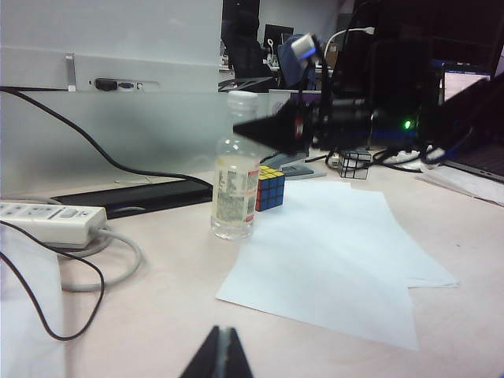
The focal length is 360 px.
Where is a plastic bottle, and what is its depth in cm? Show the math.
Position in the image: (237, 163)
Endpoints: (230, 239), (243, 91)
Size in pixels = sqrt((243 - 230)^2 + (239 - 91)^2) = 149 px
Real size ≈ 20.3 cm
Distance = focal length * real size / size in pixels = 360 * 20.3 / 149 = 49.0 cm
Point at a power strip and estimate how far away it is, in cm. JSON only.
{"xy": [64, 226], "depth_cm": 42.3}
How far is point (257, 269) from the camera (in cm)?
44.3
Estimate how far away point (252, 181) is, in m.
0.484
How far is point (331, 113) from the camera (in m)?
0.405
